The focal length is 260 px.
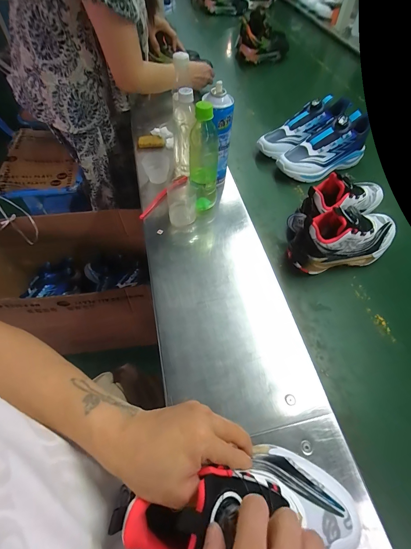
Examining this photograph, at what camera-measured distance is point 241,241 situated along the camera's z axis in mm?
559

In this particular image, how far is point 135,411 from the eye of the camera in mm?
291

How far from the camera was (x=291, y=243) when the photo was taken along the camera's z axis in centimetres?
54.3

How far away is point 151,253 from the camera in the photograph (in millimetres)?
546

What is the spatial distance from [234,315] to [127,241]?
2.402ft

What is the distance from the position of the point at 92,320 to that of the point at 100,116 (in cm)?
64.2

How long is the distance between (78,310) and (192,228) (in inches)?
18.21

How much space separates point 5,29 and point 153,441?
2068mm

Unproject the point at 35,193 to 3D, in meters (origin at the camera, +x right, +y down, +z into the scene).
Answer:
(-0.564, -0.269, 0.877)

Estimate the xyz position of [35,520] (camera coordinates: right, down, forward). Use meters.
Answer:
(-0.131, 0.189, 0.204)

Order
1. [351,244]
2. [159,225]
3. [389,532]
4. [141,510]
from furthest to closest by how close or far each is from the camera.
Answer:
[159,225], [351,244], [389,532], [141,510]

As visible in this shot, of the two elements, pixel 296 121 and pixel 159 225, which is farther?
pixel 296 121

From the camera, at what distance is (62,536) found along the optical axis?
0.698 ft

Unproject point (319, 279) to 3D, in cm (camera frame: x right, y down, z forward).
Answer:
(23.4, 1.0, 54.4)

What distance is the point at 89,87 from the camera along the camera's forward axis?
0.750 metres

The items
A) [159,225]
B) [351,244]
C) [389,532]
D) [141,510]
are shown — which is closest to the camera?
[141,510]

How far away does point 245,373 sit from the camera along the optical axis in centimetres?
41.3

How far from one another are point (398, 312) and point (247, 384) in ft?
1.149

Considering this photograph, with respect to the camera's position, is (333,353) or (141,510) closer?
(141,510)

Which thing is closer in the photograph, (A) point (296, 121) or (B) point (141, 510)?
(B) point (141, 510)

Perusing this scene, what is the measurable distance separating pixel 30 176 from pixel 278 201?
0.843 meters

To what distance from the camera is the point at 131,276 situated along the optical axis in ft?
3.444

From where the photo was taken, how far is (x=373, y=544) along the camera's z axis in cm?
31.0
